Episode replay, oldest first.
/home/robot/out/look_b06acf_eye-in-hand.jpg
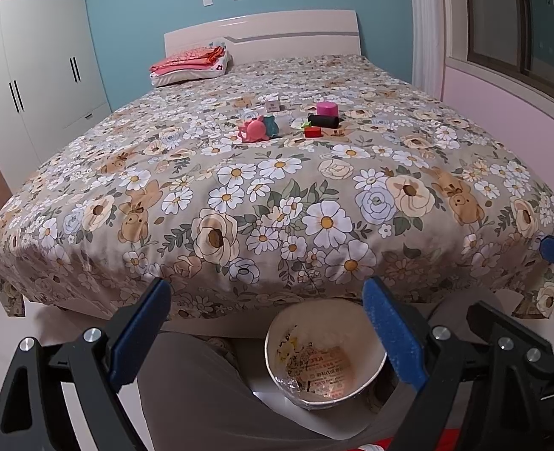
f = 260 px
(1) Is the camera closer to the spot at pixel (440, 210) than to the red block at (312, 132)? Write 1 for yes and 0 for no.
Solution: 1
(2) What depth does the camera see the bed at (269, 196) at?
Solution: About 436 mm.
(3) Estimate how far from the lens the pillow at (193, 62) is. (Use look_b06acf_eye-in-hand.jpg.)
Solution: About 1650 mm.
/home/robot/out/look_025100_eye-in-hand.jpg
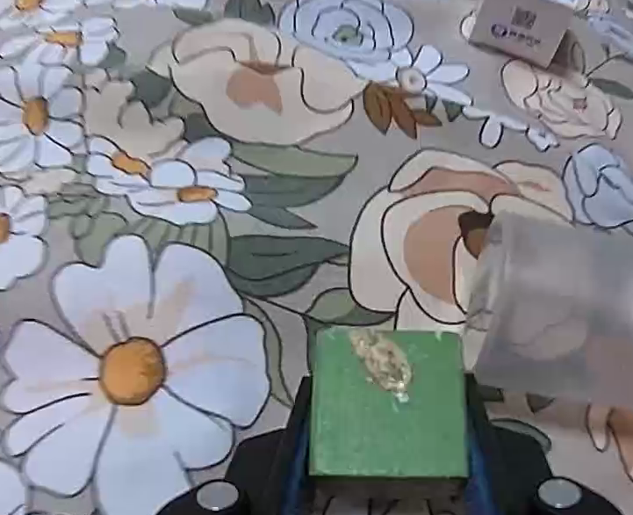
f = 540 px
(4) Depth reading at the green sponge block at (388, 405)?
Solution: About 97 mm.
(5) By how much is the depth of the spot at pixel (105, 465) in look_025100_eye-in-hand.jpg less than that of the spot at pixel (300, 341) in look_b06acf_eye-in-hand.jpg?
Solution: 537 mm.
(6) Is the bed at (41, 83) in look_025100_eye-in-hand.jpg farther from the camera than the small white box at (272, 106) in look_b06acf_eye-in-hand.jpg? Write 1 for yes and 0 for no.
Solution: 0
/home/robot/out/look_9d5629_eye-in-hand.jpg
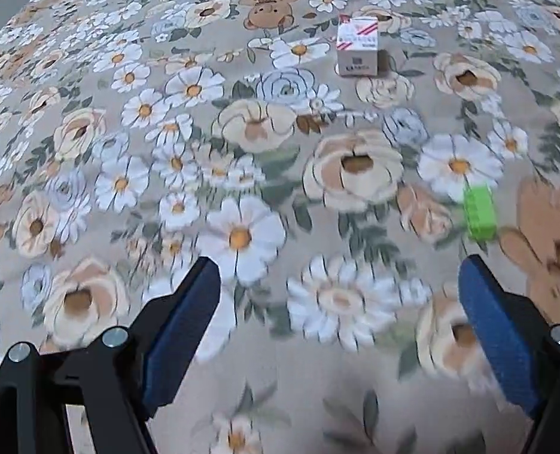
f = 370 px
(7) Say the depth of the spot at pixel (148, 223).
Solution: About 318 mm.
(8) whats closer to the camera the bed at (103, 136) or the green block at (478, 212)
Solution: The green block.
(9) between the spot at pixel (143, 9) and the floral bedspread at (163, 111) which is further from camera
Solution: The spot at pixel (143, 9).
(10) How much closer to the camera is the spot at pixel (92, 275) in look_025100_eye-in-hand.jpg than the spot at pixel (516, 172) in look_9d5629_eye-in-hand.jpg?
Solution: 143 mm.
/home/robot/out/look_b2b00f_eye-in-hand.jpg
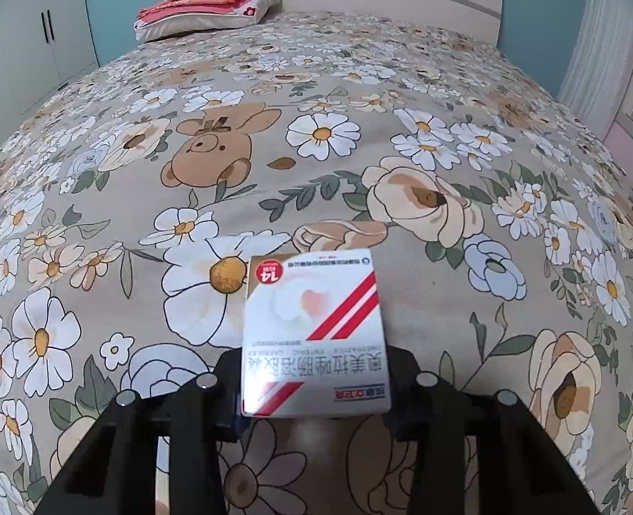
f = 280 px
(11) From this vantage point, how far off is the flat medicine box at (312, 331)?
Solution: About 83 mm.
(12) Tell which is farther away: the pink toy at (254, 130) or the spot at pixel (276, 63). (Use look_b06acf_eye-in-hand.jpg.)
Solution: The spot at pixel (276, 63).
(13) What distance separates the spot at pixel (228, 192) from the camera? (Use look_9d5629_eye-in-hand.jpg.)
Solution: About 324 mm.
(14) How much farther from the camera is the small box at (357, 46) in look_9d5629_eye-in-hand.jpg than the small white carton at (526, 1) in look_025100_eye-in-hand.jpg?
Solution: 126 mm.
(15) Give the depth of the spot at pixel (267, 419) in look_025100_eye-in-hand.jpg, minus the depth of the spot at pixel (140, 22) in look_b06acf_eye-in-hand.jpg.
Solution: -1596 mm.
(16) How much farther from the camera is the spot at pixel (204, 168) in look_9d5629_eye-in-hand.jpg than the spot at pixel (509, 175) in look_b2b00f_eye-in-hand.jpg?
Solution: 121 mm.
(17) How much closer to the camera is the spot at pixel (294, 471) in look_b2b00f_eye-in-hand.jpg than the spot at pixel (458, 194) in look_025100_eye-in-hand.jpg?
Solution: 96 mm.
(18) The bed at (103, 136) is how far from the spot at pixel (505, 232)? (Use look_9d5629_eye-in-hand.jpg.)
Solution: About 427 mm.
